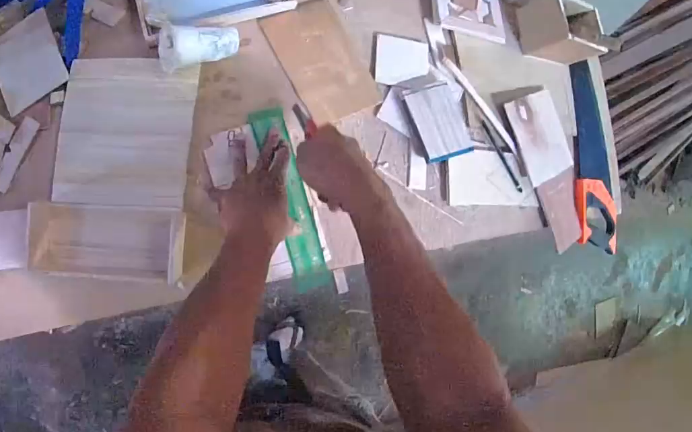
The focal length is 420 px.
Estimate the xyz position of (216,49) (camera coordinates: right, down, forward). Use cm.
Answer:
(-15.8, -22.2, 49.1)

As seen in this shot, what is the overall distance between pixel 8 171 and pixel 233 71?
13.89 inches

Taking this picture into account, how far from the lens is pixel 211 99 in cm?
53.8

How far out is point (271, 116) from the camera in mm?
551

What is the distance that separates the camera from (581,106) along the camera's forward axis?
707 mm

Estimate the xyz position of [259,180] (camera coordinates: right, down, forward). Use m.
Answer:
(-0.101, -0.043, 0.484)

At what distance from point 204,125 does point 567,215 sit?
2.051 ft

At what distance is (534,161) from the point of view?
0.651 m

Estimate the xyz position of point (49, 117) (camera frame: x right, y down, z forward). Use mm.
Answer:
(-401, -160, 459)

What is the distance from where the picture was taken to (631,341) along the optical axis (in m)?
1.991

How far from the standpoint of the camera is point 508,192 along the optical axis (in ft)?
2.141

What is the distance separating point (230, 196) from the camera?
46.7 centimetres

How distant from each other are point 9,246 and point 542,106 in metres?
0.875

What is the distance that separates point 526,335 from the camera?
5.353 ft

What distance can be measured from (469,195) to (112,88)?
542mm

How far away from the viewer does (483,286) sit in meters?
1.555

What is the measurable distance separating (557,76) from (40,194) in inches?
35.01
